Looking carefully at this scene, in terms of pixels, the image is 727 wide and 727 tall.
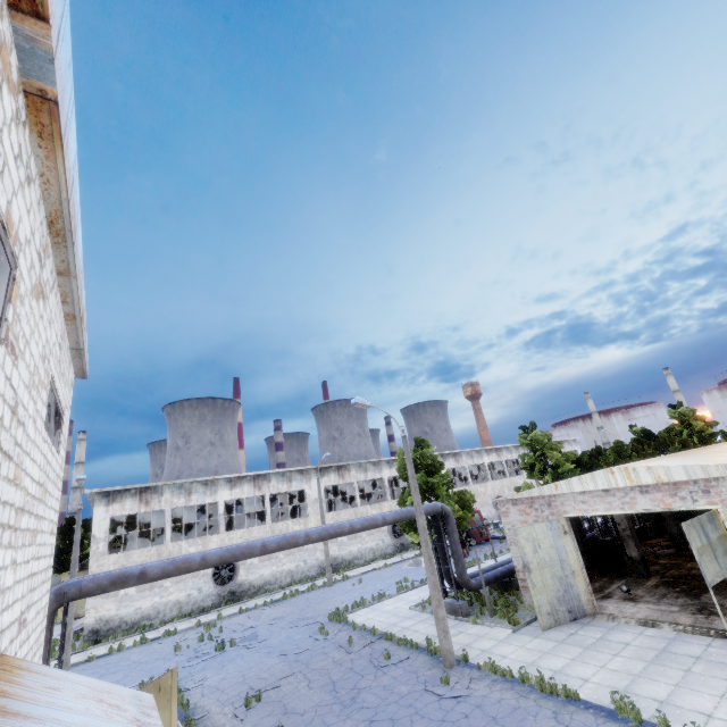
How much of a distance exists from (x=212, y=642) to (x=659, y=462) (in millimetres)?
24641

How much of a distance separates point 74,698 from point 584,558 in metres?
23.9

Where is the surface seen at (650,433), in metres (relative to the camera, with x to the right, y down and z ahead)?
(37.28, 9.08, 47.25)

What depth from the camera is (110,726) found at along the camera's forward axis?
3.45 meters

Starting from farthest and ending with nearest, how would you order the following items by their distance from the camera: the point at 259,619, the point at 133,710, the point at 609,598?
the point at 259,619
the point at 609,598
the point at 133,710

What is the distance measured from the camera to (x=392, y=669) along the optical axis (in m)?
14.0

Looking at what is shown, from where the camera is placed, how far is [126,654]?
2130 centimetres

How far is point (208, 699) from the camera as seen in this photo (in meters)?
14.2

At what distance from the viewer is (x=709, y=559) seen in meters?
11.2

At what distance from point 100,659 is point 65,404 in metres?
21.8

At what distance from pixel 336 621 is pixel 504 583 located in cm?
980

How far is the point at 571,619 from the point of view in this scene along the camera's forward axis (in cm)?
1512

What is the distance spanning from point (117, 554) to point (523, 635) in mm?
27378

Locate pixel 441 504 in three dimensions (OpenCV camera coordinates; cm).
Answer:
(426, 774, 1989)

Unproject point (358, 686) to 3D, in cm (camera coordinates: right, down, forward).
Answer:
(-18, 1169, 1315)

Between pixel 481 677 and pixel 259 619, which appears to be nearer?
pixel 481 677

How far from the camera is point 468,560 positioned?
99.2 ft

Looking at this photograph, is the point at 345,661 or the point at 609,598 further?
the point at 609,598

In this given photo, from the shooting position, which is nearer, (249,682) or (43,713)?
(43,713)

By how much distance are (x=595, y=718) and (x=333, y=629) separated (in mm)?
13441

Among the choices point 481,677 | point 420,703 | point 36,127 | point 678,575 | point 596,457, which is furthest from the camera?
point 596,457

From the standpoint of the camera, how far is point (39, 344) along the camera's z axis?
5.65 meters

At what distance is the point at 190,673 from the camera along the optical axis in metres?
17.0
